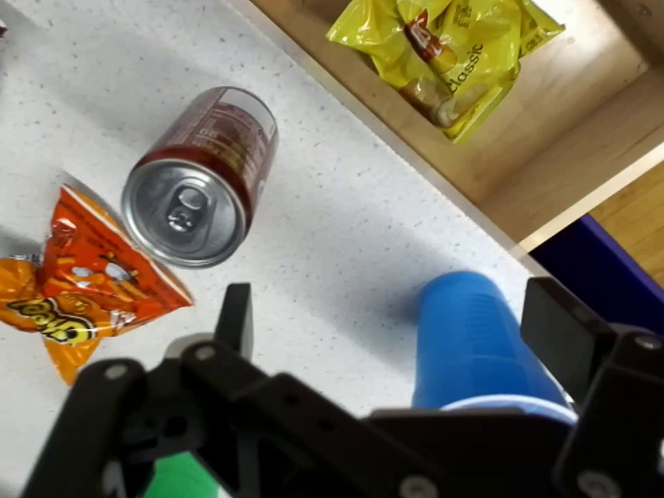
more remote of the dark red can at pixel (202,176) and the point at (486,283): the point at (486,283)
3D distance between the yellow chips bag at pixel (454,55) and the orange snack packet at pixel (88,290): 29.4 cm
the blue cup at pixel (468,346) to the dark red can at pixel (202,176) straight line: 17.2 cm
true distance the point at (486,283) to the point at (486,330): 5.5 cm
distance between the point at (237,205) and the point at (99,155): 15.4 cm
the orange snack packet at pixel (88,290) camera depth: 30.6 cm
